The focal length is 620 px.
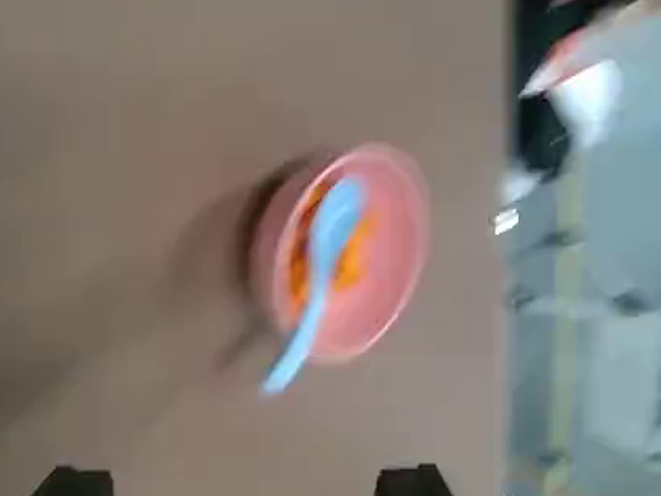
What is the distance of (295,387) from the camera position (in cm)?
46.2

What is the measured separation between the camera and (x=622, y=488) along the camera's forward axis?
2.676 m

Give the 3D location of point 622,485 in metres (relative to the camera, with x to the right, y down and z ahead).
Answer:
(1.260, 1.032, 2.670)

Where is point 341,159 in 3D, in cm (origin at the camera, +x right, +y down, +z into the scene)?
(0.6, -5.1, 35.8)

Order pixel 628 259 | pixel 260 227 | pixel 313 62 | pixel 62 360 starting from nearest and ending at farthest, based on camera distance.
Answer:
1. pixel 62 360
2. pixel 260 227
3. pixel 313 62
4. pixel 628 259

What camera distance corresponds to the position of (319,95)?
1.362ft

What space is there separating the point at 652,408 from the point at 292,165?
99.34 inches

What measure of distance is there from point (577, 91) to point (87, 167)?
91.42 inches

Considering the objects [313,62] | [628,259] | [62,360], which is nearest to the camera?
[62,360]

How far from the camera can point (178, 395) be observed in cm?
37.7

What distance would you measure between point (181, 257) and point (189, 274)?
1.4 cm

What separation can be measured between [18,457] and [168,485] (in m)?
0.111

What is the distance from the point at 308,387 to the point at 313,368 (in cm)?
1.6

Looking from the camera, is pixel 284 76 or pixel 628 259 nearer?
pixel 284 76

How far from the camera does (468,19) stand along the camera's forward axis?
529 millimetres

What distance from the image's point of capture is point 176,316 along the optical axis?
0.363 metres

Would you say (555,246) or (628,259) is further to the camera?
(628,259)

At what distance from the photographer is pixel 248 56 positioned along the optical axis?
1.194ft

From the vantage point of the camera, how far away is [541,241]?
3.047 metres

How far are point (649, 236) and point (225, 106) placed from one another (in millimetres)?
4380

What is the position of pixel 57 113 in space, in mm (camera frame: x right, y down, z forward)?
(-129, -64, 286)

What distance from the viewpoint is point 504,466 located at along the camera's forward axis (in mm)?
846

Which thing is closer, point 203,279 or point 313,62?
point 203,279
